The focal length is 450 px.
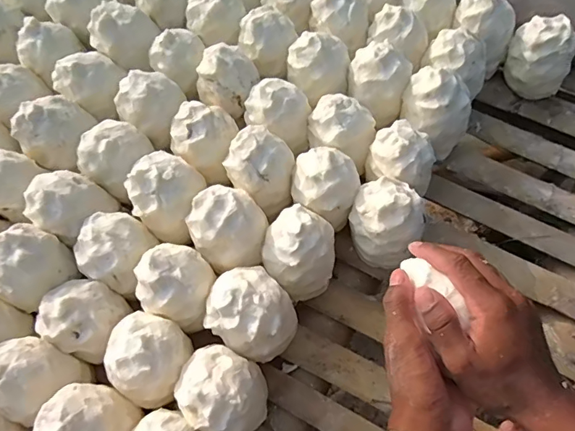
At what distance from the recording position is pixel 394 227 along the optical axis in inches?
18.72

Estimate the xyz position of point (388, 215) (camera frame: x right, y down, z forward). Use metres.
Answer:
(0.106, 0.000, 0.471)

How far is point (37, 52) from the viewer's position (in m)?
0.573

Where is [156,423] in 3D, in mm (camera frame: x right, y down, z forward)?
(-119, 190, 407)

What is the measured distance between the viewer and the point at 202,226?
478mm

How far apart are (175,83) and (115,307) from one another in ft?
0.938

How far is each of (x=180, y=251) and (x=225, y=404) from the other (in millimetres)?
163

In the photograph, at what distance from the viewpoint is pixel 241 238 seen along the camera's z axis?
18.90 inches

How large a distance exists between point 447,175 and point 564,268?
0.637ft

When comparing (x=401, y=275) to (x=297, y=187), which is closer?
(x=401, y=275)

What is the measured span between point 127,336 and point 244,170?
0.212 metres

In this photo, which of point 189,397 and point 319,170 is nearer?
point 189,397

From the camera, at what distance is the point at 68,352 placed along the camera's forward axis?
47.2cm

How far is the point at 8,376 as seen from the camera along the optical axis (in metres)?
0.415

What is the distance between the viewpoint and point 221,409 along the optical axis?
0.413m

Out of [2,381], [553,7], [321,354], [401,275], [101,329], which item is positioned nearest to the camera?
[401,275]

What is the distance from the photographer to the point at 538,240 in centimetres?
58.1

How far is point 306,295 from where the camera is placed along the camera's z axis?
52.4 centimetres

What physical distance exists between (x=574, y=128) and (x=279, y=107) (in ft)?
1.434

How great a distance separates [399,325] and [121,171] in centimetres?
36.0

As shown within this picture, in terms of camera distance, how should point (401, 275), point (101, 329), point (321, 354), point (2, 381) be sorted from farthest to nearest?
point (321, 354)
point (101, 329)
point (2, 381)
point (401, 275)

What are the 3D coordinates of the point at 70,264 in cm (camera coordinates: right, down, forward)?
(-24.2, 5.5, 49.9)

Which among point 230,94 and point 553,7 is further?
point 553,7
